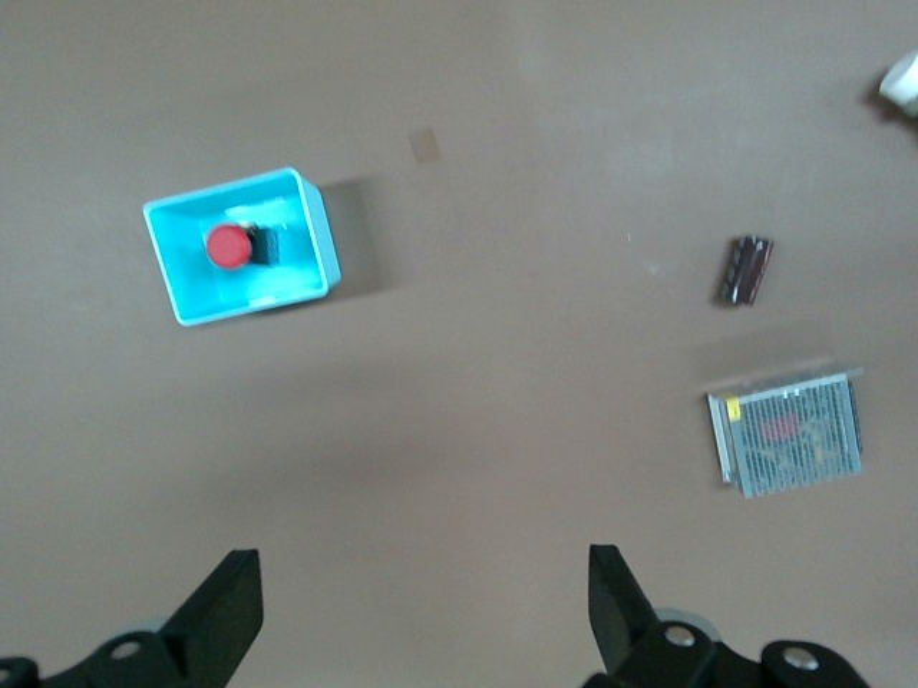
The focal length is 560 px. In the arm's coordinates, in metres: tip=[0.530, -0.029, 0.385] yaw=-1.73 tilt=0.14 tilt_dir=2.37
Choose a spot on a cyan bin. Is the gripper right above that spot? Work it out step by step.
Cyan bin: at (320, 244)
Going straight down, the gripper lands at: (485, 332)
Offset right in the image ≈ -0.144 m
Offset up in the image ≈ 0.088 m
Image right, in the arm's axes = (cos(yaw), sin(yaw)) = (cos(-1.73), sin(-1.73)) = (-0.159, -0.987)
Image up, in the arm's axes = (-sin(yaw), cos(yaw)) = (0.987, -0.159)
Move = offset right · image right + offset up · image up = -0.144 · (-0.159, -0.987) + 0.088 · (0.987, -0.159) = (0.110, 0.128) m
New position = tip + move = (0.530, -0.029) + (0.110, 0.128) = (0.640, 0.099) m
Length of the move = √(0.110² + 0.128²) = 0.169 m
Lined up (within 0.02 m)? 0.169 ≥ 0.02, so no
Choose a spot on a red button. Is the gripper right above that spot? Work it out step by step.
Red button: at (227, 247)
Going straight down, the gripper lands at: (485, 332)
Offset right in the image ≈ -0.216 m
Offset up in the image ≈ 0.089 m
Image right, in the arm's axes = (cos(yaw), sin(yaw)) = (cos(-1.73), sin(-1.73)) = (-0.159, -0.987)
Image up, in the arm's axes = (-sin(yaw), cos(yaw)) = (0.987, -0.159)
Move = offset right · image right + offset up · image up = -0.216 · (-0.159, -0.987) + 0.089 · (0.987, -0.159) = (0.122, 0.199) m
New position = tip + move = (0.530, -0.029) + (0.122, 0.199) = (0.652, 0.170) m
Length of the move = √(0.122² + 0.199²) = 0.233 m
Lined up (within 0.02 m)? 0.233 ≥ 0.02, so no
